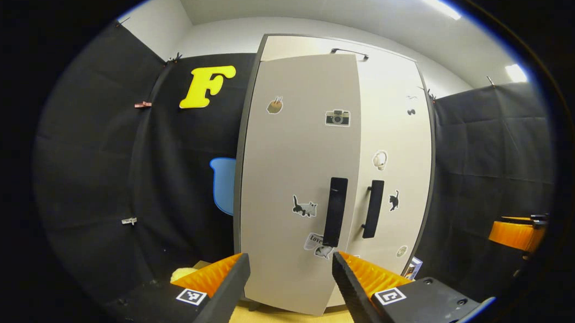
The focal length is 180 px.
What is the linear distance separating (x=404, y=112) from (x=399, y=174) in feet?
0.553

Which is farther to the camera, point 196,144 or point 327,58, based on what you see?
point 196,144

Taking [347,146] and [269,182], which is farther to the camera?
[269,182]

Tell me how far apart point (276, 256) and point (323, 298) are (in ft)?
0.579

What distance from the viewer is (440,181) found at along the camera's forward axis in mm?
554

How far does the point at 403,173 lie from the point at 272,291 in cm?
47.2

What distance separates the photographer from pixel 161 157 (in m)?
0.741

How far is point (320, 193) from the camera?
1.028ft

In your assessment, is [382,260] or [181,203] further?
[181,203]

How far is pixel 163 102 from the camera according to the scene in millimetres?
751

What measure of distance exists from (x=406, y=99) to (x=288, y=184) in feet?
1.227

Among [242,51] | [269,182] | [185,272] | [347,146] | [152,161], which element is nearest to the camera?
[347,146]

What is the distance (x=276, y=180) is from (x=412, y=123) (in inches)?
13.96

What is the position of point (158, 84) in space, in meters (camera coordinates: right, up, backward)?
(-0.779, 0.546, -0.746)

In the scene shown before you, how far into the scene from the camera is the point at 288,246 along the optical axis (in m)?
0.335

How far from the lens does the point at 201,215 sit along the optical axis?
777 millimetres

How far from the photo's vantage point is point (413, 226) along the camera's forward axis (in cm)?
32.4

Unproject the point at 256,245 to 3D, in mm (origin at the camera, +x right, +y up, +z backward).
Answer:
(-76, -225, -369)

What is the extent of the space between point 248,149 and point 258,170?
0.199 ft

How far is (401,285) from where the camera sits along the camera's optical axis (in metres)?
0.059

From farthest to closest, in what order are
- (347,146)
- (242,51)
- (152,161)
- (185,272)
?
(242,51) → (152,161) → (185,272) → (347,146)

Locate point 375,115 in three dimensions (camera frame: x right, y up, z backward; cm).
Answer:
(18.7, 11.5, -33.1)

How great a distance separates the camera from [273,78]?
381 millimetres
